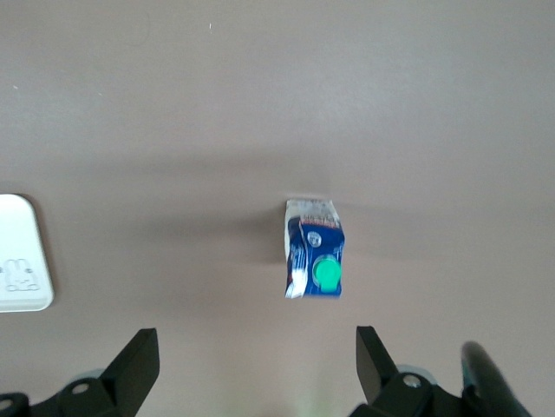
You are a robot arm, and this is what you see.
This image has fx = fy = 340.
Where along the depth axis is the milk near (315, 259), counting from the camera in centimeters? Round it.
about 38 cm

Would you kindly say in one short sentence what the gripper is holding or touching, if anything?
The gripper doesn't appear to be holding or touching anything.

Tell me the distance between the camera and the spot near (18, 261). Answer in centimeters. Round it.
about 59 cm

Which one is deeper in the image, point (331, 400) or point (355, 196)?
point (331, 400)

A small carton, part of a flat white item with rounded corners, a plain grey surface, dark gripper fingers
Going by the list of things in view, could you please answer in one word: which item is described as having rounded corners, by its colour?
White

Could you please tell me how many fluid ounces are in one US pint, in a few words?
16 fluid ounces

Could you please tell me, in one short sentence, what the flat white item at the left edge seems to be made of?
It seems to be made of smooth plastic.

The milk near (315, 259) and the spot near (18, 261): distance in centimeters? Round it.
about 55 cm

